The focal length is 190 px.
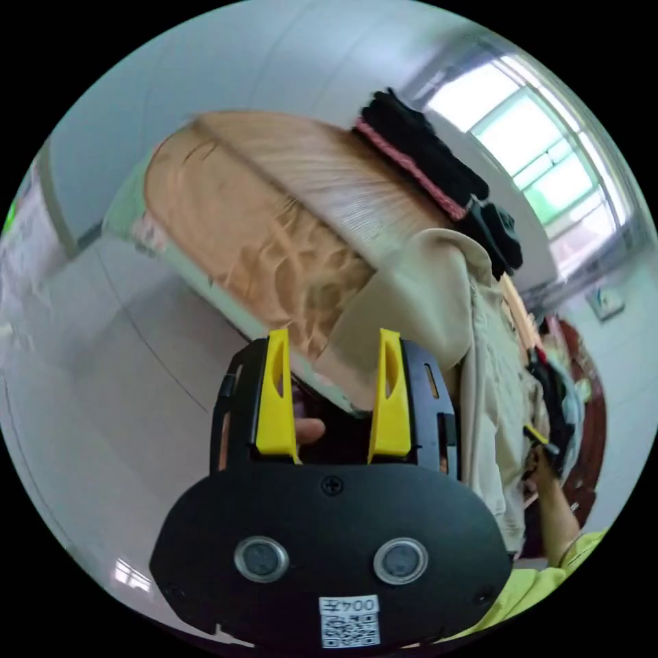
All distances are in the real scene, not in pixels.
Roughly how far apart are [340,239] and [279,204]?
0.105 meters

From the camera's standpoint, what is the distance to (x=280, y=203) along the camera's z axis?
0.237 metres

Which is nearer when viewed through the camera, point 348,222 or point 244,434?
point 244,434

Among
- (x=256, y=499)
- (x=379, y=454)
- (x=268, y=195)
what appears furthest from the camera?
(x=268, y=195)

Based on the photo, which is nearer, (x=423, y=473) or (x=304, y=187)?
(x=423, y=473)

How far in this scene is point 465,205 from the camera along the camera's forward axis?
0.591 meters

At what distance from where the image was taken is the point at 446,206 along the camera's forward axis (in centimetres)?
63.7

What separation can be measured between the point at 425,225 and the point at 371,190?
194mm

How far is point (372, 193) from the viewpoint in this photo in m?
0.359

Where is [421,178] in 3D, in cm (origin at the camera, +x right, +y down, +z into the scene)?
(38.7, -66.0, 60.1)

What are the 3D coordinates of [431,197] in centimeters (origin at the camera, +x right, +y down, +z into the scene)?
(44.4, -60.4, 65.0)

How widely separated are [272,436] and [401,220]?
0.463 metres

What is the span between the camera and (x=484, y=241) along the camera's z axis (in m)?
0.642

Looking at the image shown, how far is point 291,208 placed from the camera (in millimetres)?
241

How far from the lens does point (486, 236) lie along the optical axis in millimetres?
620

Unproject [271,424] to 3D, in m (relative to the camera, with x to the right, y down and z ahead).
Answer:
(-0.022, 0.034, 0.068)

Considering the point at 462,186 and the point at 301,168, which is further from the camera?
the point at 462,186

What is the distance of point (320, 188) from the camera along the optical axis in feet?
0.883

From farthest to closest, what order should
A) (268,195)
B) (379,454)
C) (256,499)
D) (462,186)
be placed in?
(462,186), (268,195), (379,454), (256,499)

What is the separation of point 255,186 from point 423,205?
0.595m

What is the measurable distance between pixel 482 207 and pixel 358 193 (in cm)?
68.4

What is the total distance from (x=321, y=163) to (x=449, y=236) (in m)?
0.305

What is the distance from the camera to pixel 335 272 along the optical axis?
254 millimetres
